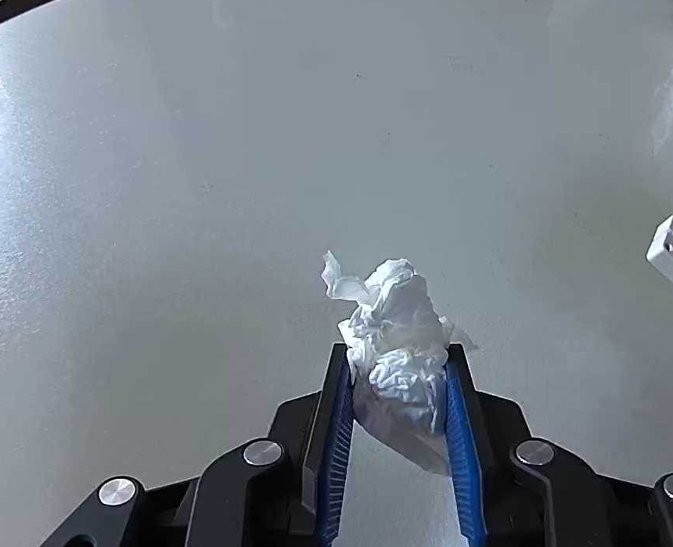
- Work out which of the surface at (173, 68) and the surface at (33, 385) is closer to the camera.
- the surface at (33, 385)
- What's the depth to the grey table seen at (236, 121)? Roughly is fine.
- 22 cm
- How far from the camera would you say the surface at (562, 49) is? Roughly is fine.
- 26 cm
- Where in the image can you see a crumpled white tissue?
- (398, 340)
